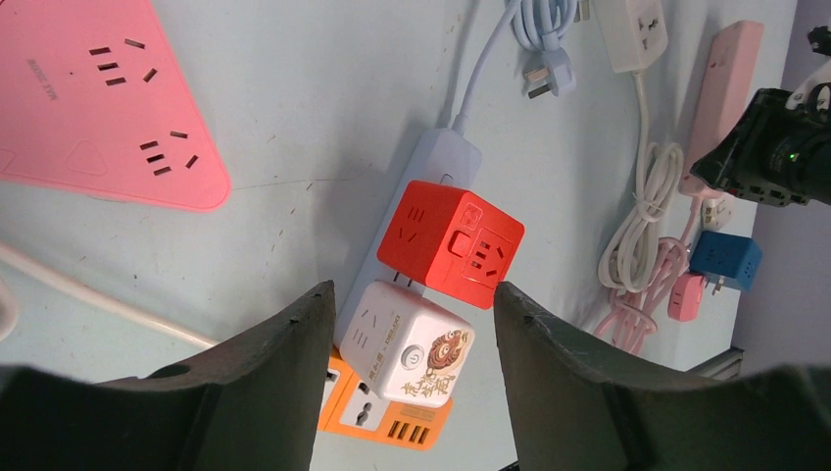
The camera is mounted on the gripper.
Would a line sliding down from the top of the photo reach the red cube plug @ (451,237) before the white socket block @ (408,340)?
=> yes
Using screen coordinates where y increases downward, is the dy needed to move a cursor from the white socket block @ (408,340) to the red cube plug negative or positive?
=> negative
